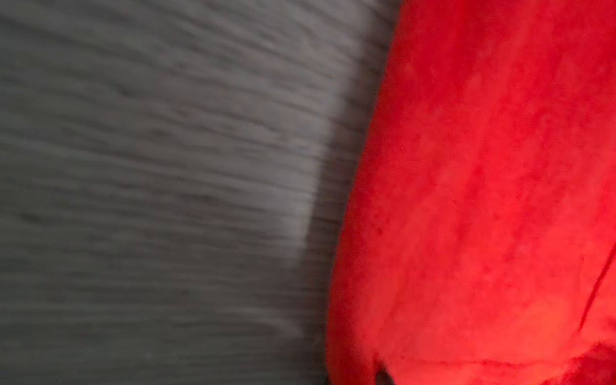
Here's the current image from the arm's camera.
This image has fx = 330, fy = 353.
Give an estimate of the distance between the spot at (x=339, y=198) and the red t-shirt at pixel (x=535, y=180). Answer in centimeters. around 5.4 cm
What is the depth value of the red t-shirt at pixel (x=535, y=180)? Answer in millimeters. around 79 mm
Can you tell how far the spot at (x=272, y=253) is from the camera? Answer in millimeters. around 70 mm
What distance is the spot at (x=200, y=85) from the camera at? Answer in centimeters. around 5.5 cm
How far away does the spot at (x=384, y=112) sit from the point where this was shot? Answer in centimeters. around 6.4 cm
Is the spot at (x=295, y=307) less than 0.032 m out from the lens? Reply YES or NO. NO
